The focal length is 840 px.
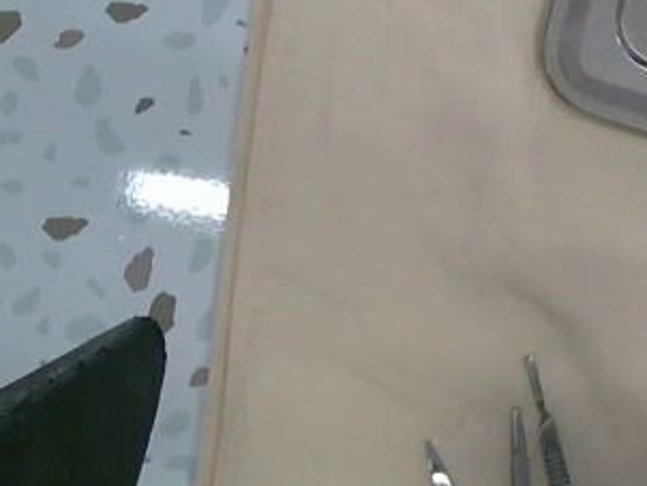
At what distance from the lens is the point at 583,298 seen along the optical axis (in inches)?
15.56

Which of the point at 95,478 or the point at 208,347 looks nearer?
the point at 95,478

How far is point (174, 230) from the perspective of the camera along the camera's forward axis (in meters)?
0.405

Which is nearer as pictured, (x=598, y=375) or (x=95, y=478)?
(x=95, y=478)

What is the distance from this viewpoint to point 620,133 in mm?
402

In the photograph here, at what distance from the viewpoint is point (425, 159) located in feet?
1.326

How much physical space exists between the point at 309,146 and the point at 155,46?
0.089 meters

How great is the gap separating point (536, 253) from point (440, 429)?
95 millimetres

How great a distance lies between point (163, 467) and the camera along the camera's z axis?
39.5 cm

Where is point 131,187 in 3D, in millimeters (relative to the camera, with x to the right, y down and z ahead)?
(-88, -27, 408)

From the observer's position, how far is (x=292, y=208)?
40.4cm

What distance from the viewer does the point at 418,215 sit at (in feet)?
1.317

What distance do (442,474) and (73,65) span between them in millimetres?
259

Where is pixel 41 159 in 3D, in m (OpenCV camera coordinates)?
(-0.129, -0.040, 0.410)

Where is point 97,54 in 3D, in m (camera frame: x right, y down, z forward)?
(-0.106, -0.090, 0.414)

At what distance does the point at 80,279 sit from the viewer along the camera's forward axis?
0.404m

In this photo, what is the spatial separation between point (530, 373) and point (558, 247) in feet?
0.205

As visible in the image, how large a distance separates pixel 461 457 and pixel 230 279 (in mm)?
136

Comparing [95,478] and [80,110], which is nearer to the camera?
[95,478]

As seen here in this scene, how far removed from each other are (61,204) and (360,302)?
14.6 cm

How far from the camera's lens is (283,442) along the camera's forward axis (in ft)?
1.292
